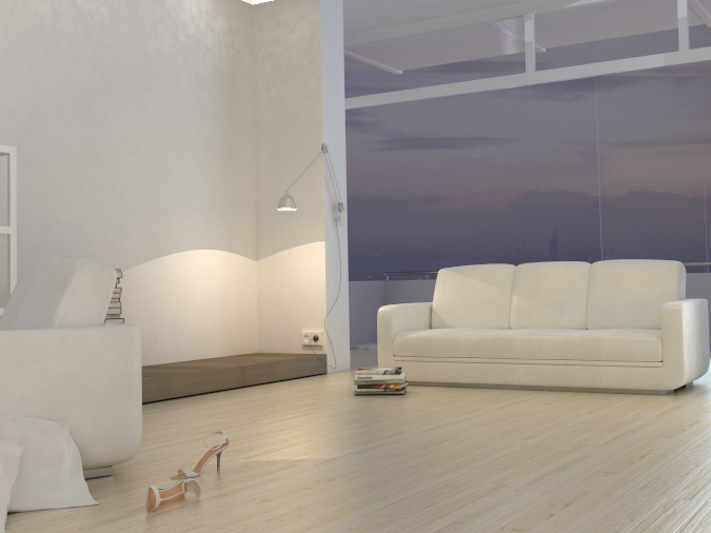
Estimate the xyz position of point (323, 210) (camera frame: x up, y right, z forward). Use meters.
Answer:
(0.47, -0.26, 7.70)

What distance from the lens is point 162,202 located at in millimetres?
7106

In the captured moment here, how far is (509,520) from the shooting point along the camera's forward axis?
9.18 feet

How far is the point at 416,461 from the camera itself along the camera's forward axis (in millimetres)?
3767

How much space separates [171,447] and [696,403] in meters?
2.95

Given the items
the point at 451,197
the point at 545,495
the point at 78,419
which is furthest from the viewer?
the point at 451,197

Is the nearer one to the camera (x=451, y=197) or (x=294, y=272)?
(x=294, y=272)

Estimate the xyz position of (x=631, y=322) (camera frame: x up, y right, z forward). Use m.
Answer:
(-0.38, 1.88, 6.32)

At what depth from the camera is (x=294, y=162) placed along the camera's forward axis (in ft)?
25.8

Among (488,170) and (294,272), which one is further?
(488,170)

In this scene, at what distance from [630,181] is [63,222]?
17.5ft

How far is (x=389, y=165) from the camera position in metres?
14.3

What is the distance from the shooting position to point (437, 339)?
6.49 m

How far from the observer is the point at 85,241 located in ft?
21.2

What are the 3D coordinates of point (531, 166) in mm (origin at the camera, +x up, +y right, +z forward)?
(1567, 2770, 14587)

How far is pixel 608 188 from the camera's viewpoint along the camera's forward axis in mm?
9058

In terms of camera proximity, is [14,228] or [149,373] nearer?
[14,228]

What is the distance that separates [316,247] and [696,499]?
503cm

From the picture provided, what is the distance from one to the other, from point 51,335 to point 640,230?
22.1 feet

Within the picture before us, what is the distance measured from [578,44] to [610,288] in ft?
31.8

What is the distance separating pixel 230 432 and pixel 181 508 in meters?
1.60

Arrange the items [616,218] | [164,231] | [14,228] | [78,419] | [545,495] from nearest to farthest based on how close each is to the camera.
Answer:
[545,495] → [78,419] → [14,228] → [164,231] → [616,218]

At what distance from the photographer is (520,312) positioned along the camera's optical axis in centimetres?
676
